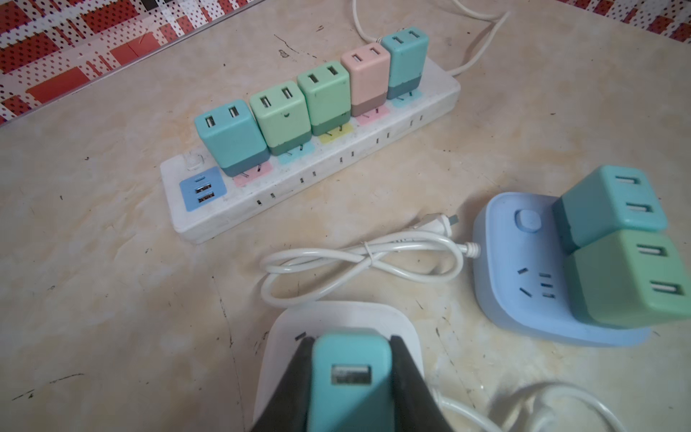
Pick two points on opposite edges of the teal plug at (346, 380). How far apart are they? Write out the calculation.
Actual size ≈ 2.4 cm
Edges: (311, 380), (391, 380)
Apparent size = 391 - 311 = 80 px
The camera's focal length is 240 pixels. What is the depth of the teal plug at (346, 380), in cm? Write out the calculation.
Depth = focal length * actual size / apparent size = 240 * 2.4 / 80 = 7.2 cm
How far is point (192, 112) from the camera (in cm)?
29.8
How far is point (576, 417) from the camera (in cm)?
15.3
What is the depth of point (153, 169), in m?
0.259
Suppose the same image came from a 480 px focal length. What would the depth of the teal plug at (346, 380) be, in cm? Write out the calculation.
Depth = focal length * actual size / apparent size = 480 * 2.4 / 80 = 14.4 cm
